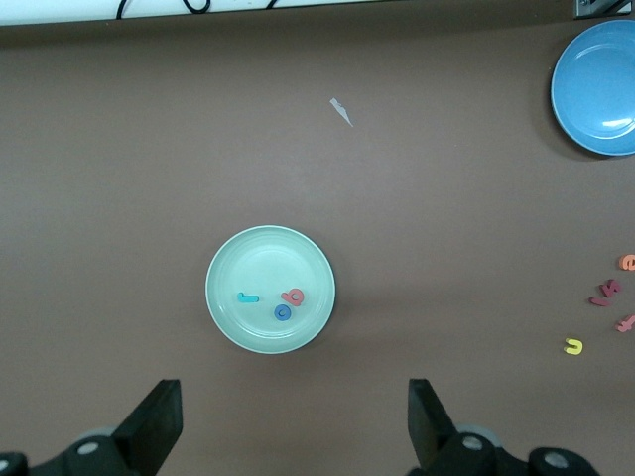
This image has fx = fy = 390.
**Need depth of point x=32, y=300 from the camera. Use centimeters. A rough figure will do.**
62

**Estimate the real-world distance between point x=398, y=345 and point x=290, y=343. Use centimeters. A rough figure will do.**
17

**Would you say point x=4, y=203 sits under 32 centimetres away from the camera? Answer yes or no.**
no

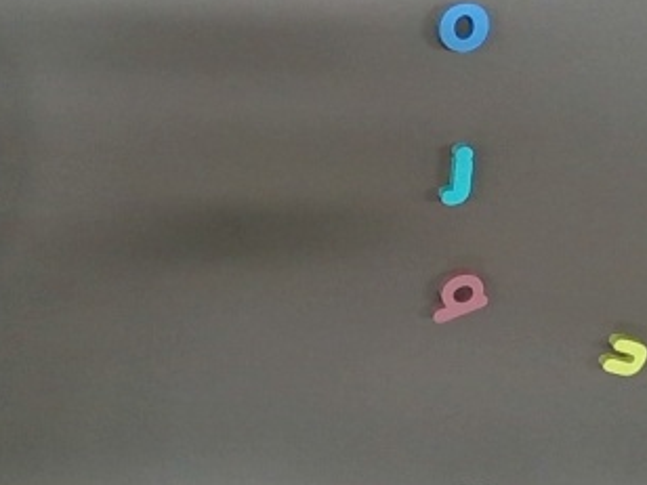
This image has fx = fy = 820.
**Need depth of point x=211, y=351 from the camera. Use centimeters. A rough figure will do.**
47

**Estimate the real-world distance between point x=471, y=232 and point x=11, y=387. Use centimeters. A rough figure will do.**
27

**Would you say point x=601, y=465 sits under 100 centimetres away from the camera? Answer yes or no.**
yes

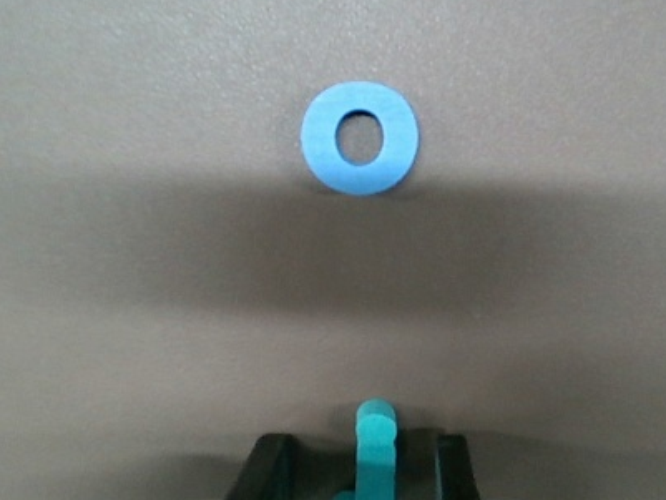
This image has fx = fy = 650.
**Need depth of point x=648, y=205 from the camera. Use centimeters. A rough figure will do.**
14

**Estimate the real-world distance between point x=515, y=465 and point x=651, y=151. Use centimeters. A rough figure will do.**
8

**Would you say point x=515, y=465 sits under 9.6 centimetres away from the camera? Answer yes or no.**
no

